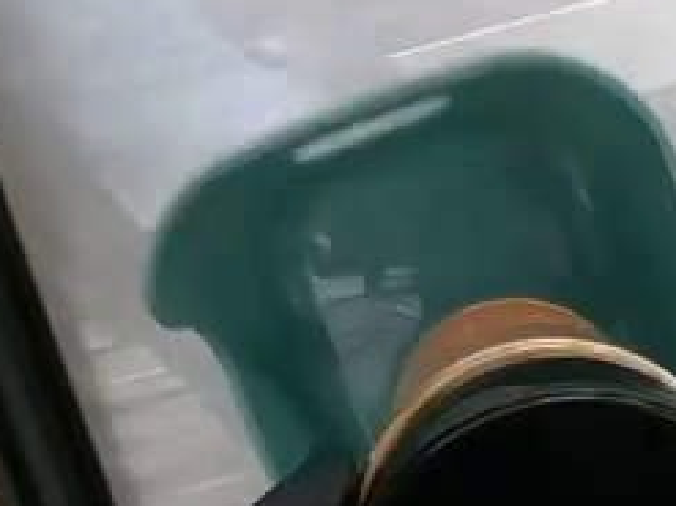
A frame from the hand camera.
**Question:** camera to pixel (x=625, y=444) longer than camera to pixel (x=299, y=9)?
**Answer:** no

**Question:** which is nearer, pixel (x=288, y=157) or pixel (x=184, y=132)
**Answer:** pixel (x=288, y=157)

**Question:** The teal tray at (x=236, y=288): less than 12 centimetres from camera?
**Answer:** no

**Question:** Taking depth into account, what's the distance between pixel (x=283, y=291) and the teal tray at (x=236, y=288)?
**Answer:** 1.9 centimetres

**Question:** I want to know how far pixel (x=250, y=165) is from the camera.
**Answer:** 17.3 centimetres

